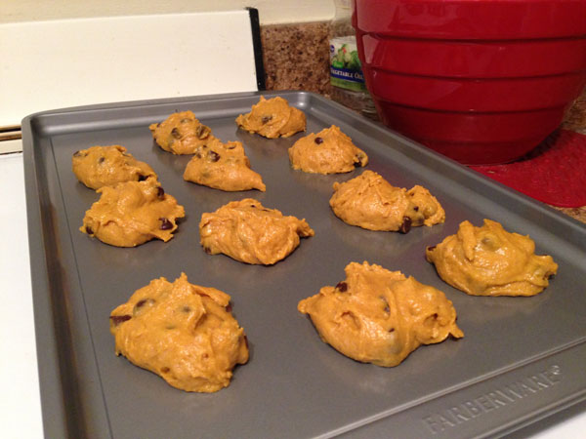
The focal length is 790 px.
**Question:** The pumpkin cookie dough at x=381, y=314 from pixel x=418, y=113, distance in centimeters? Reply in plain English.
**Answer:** From the pumpkin cookie dough at x=381, y=314 to pixel x=418, y=113 it is 14.3 cm.

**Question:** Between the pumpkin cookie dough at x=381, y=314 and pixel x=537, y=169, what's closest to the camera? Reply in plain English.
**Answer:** Weighing the pumpkin cookie dough at x=381, y=314 against pixel x=537, y=169 for camera distance, the nearer is the pumpkin cookie dough at x=381, y=314.

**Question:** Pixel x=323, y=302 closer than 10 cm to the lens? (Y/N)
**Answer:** N

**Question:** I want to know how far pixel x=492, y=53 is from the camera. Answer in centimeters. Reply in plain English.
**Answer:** Pixel x=492, y=53 appears at a camera distance of 37.1 cm.

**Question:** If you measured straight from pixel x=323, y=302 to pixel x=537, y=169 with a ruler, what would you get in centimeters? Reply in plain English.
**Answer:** The distance separating pixel x=323, y=302 and pixel x=537, y=169 is roughly 16.8 cm.

